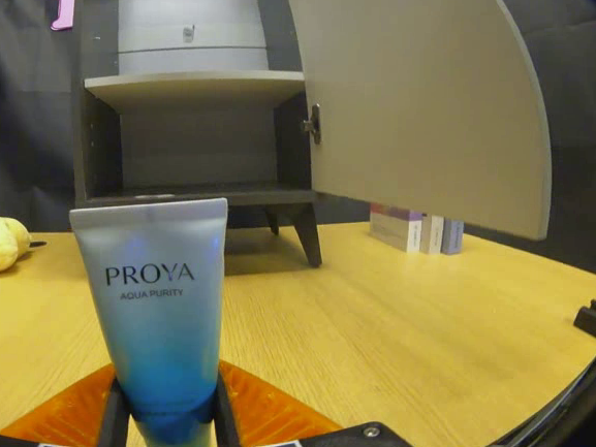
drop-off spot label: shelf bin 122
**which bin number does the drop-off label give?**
the label says bin 122.

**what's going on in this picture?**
a gripper with orange fingers is holding a blue proya aqua purity tube over a wooden table, with a small open cabinet behind it.

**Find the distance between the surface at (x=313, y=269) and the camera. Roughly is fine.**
21 inches

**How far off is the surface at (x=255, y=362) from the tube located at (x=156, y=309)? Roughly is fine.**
8 inches

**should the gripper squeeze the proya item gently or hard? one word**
gently

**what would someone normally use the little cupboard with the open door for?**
storing things

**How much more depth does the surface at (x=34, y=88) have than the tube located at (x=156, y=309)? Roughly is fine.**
26 inches

